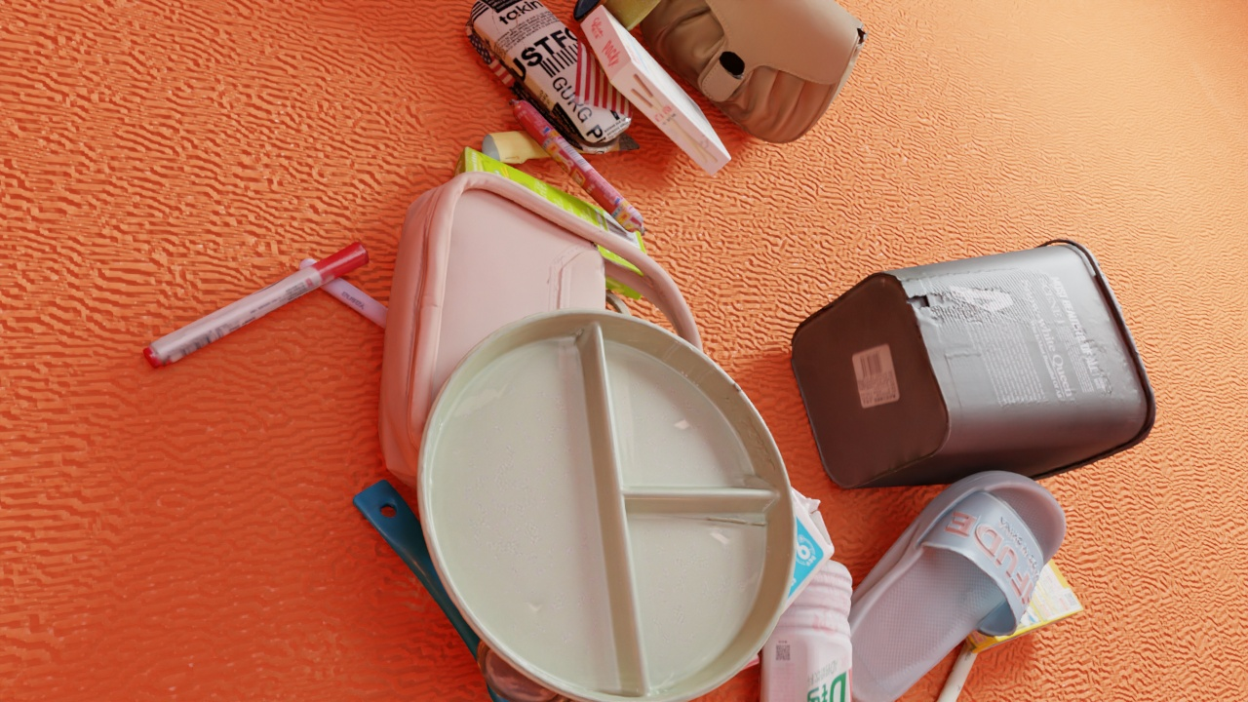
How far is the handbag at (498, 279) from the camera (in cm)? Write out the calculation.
Opposite edges: (379, 438), (682, 292)
Physical size across the view ≈ 22.4 cm
Apparent size = sqrt((682 - 379)^2 + (438 - 292)^2) = 336 px
Focal length ≈ 890 px
Distance = focal length * physical size / apparent size = 890 * 22.4 / 336 = 59.3 cm
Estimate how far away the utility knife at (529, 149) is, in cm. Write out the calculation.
Opposite edges: (481, 146), (638, 146)
Physical size across the view ≈ 13.2 cm
Apparent size = 638 - 481 = 157 px
Distance = focal length * physical size / apparent size = 890 * 13.2 / 157 = 74.8 cm
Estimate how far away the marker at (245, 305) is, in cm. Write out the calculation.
Opposite edges: (147, 359), (366, 250)
Physical size across the view ≈ 15.0 cm
Apparent size = sqrt((366 - 147)^2 + (359 - 250)^2) = 245 px
Distance = focal length * physical size / apparent size = 890 * 15.0 / 245 = 54.5 cm
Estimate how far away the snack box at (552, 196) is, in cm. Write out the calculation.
Opposite edges: (459, 155), (642, 297)
Physical size across the view ≈ 17.6 cm
Apparent size = sqrt((642 - 459)^2 + (297 - 155)^2) = 232 px
Distance = focal length * physical size / apparent size = 890 * 17.6 / 232 = 67.5 cm
